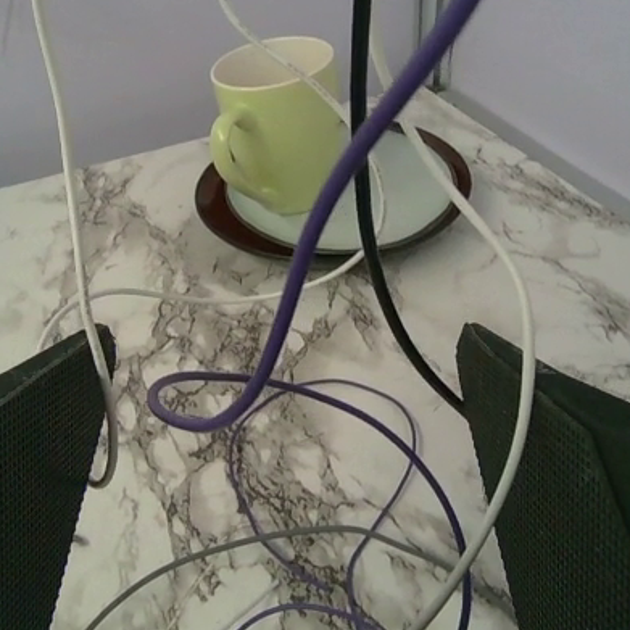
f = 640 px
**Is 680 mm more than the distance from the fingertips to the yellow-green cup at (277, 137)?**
Yes.

